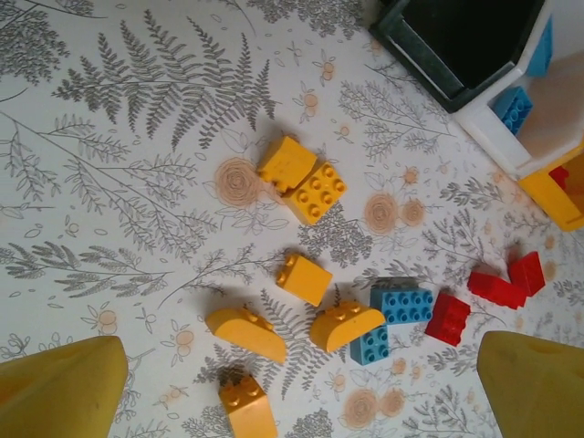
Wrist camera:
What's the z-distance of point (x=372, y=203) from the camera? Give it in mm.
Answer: Roughly 349 mm.
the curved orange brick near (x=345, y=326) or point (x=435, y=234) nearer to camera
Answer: The curved orange brick near (x=345, y=326).
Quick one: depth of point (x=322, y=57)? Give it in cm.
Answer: Roughly 32.0 cm.
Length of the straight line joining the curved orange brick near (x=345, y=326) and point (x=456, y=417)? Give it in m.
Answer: Roughly 0.231 m.
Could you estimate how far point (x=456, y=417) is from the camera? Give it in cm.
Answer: Roughly 41.1 cm.
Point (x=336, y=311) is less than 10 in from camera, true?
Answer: No.
